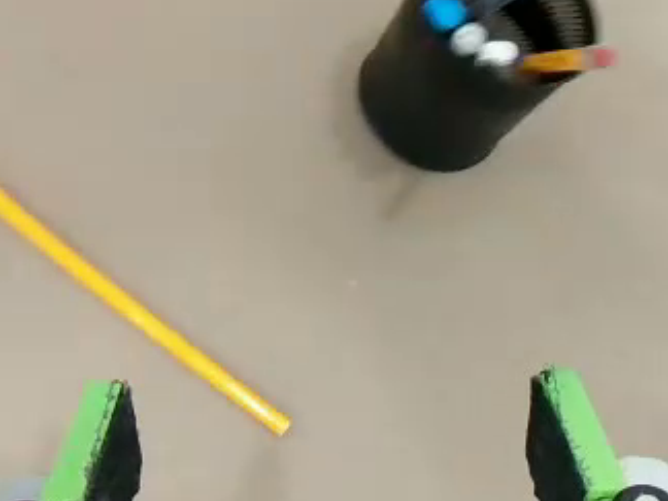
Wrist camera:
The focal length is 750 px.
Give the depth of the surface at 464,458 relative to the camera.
Roughly 33.5 centimetres.
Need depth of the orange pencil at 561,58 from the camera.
Roughly 27.6 centimetres.
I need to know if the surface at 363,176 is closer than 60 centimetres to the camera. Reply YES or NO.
YES.
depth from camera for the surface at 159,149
Roughly 33.7 centimetres.
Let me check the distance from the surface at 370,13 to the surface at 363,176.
Roughly 9.4 centimetres.
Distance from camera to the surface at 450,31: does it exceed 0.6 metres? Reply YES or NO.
NO.
